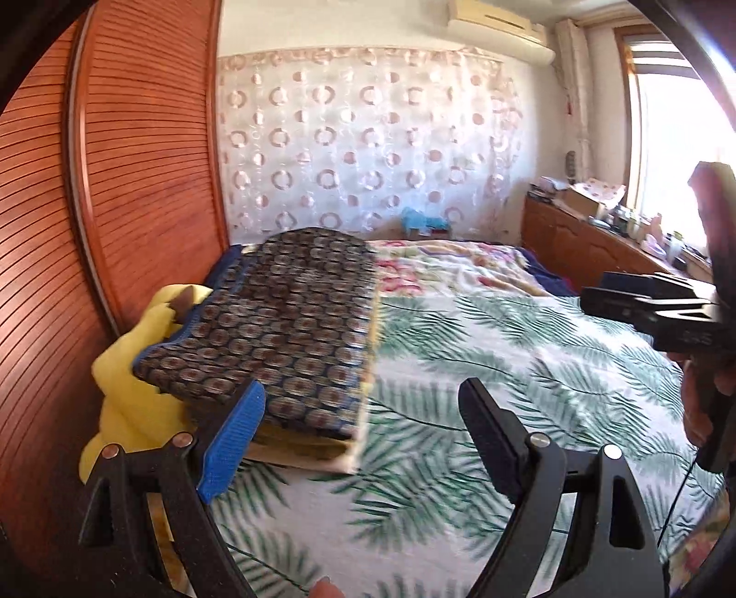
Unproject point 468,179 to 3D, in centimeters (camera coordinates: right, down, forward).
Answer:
(78.3, -94.1, 180.3)

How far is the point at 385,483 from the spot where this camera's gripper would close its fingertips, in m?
0.111

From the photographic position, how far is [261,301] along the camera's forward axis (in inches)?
11.17

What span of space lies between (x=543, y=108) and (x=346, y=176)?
5.622 ft

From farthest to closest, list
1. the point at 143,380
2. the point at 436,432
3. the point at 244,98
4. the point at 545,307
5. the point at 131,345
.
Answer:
the point at 244,98 > the point at 545,307 > the point at 131,345 > the point at 436,432 > the point at 143,380

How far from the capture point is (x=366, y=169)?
178.2 centimetres

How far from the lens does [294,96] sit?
57.93 inches

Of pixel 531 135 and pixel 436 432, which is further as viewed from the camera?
pixel 531 135

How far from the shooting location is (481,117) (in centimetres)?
154.5

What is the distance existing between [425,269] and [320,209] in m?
1.141

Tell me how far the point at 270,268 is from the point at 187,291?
8.62 inches

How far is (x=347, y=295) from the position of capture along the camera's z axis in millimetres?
294

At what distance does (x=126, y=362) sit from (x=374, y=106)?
6.365ft

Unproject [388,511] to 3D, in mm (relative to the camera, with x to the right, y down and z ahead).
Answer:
(20, 143, 163)

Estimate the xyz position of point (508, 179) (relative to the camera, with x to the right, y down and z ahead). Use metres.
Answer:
(1.131, -0.988, 1.788)

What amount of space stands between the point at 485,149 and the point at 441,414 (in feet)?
6.810

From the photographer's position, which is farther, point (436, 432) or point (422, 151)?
point (422, 151)

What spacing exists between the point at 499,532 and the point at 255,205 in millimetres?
2152

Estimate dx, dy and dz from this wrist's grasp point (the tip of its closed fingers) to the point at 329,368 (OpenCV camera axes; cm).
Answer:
(-2.3, 0.9, 7.8)

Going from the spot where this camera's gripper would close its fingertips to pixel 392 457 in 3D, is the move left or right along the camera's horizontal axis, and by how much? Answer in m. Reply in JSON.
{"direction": "right", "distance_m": 0.025}

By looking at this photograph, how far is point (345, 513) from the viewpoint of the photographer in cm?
16.2

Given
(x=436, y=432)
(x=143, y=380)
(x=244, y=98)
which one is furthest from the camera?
(x=244, y=98)

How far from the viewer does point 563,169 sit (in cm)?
171.2

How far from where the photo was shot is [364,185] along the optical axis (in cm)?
183.9

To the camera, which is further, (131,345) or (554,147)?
(554,147)

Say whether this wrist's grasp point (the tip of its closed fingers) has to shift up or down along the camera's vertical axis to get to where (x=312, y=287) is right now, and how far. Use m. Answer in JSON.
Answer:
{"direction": "up", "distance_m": 0.059}

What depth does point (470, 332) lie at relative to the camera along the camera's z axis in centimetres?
33.6
